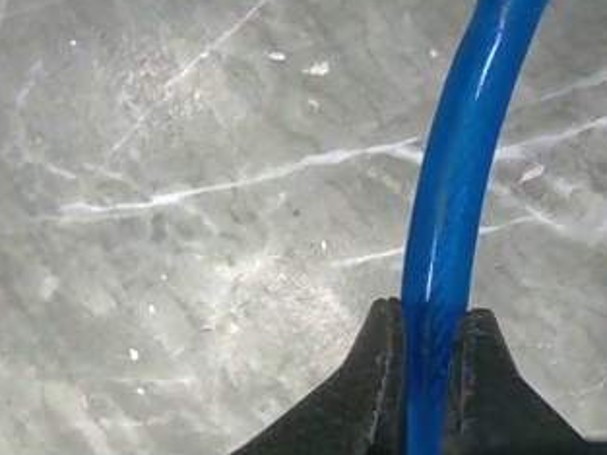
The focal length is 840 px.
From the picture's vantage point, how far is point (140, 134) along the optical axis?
10.38 inches

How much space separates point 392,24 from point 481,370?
5.89 inches

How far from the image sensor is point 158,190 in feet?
0.861

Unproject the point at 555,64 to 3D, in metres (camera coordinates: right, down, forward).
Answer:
(0.068, -0.044, 0.220)

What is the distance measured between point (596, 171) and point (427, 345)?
120mm

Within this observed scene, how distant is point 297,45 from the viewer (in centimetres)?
24.5

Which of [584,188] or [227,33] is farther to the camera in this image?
[227,33]

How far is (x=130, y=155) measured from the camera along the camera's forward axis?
265 mm

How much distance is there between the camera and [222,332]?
10.15 inches

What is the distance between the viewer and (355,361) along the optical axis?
4.56 inches

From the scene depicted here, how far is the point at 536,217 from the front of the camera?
8.81 inches

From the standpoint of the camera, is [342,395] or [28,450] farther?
[28,450]

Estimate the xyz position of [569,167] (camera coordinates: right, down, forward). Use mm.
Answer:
(72, -16, 220)

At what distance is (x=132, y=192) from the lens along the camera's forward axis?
10.44 inches

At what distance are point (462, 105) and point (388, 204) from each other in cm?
9.8

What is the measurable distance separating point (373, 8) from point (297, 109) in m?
0.036

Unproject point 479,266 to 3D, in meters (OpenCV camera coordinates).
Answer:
(0.049, 0.011, 0.230)

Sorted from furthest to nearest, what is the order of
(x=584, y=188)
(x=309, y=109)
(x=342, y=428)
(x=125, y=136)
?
(x=125, y=136)
(x=309, y=109)
(x=584, y=188)
(x=342, y=428)

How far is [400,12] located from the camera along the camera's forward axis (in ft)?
0.768

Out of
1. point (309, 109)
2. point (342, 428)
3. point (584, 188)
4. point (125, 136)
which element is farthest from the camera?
point (125, 136)

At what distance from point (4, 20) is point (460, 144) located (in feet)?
0.607

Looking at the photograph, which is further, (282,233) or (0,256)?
(0,256)

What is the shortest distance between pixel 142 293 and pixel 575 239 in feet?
0.424
